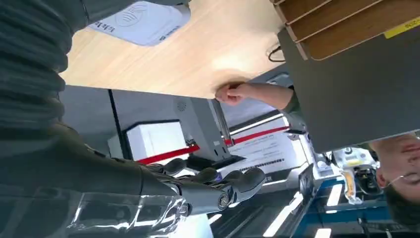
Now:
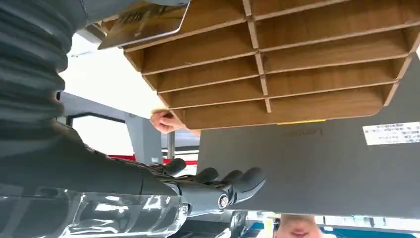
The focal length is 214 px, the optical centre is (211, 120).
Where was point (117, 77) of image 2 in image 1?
[189, 57]
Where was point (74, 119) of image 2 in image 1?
[129, 133]
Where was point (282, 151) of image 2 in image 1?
[407, 60]
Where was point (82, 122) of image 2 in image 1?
[136, 133]
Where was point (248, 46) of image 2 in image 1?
out of view
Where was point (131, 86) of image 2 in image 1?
[200, 64]
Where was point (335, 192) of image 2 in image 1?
out of view
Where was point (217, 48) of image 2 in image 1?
out of view
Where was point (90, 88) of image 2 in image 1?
[163, 80]
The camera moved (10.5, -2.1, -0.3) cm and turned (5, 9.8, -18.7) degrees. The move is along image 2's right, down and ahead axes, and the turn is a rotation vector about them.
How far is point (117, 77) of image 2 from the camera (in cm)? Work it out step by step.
In image 1: (189, 57)
Lens distortion: small
Without the rotation = (189, 57) rotated by (-5, -9.8, 18.7) degrees = (171, 66)
Disparity in x = 171 - 117 = 54 px
Pixels from centre = 171 - 211 = -40 px
Depth = (focal length × move right - pixels from centre × move ahead) / disparity = (214 × 10.5 - (-40) × (-0.3)) / 54 = (2247 - 12) / 54 = 2235 / 54 = 41.4 cm
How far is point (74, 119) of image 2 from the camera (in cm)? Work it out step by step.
In image 1: (129, 133)
Lens distortion: small
Without the rotation = (129, 133) rotated by (-5, -9.8, 18.7) degrees = (81, 118)
Disparity in x = 81 - 74 = 7 px, too small to triangulate
Estimated depth ≈ 289.7 cm
